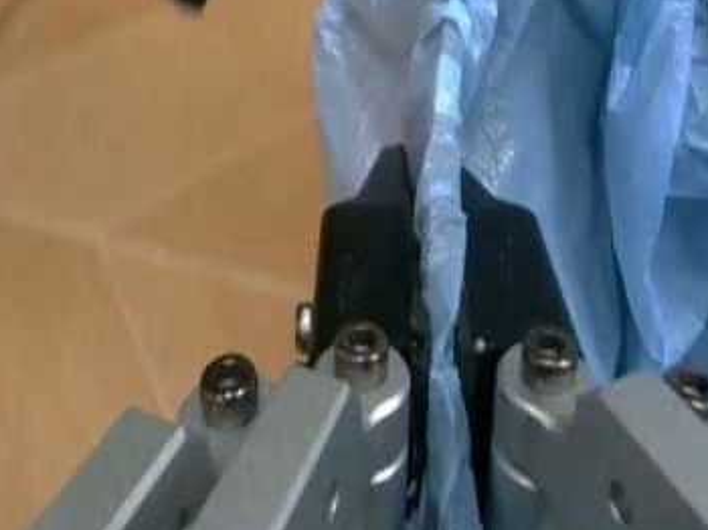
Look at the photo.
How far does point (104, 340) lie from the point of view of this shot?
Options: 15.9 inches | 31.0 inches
15.9 inches
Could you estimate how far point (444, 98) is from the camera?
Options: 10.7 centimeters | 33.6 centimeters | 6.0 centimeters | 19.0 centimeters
10.7 centimeters
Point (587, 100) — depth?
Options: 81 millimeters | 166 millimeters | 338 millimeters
166 millimeters
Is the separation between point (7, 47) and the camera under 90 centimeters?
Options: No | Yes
Yes
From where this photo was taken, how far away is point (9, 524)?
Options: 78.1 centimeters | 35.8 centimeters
35.8 centimeters
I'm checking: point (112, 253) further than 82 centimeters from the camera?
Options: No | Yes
No
